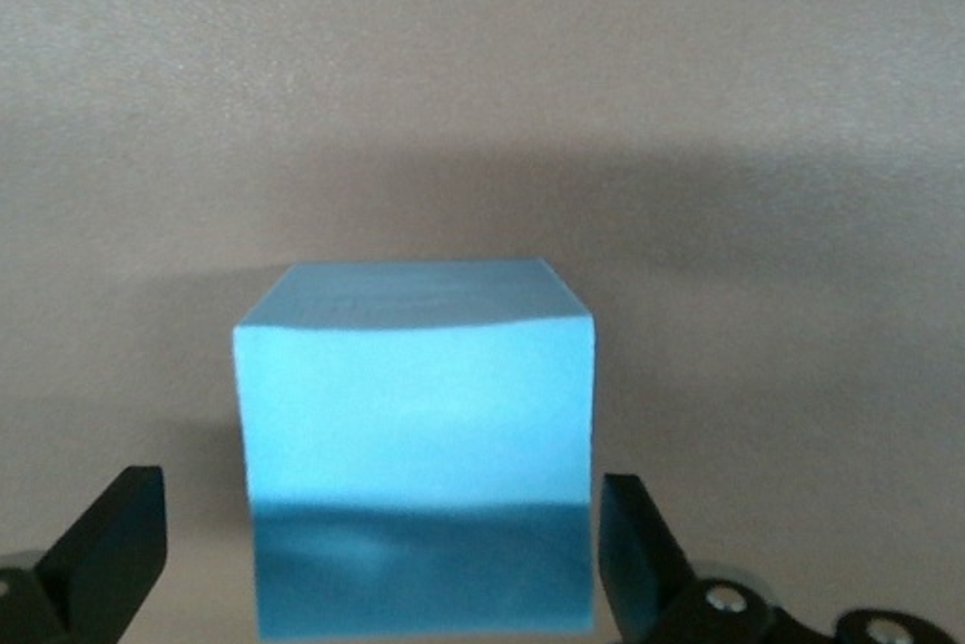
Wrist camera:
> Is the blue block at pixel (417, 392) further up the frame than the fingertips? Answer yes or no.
yes
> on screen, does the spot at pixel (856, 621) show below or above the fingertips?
below
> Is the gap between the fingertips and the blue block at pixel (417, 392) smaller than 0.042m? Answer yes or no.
no
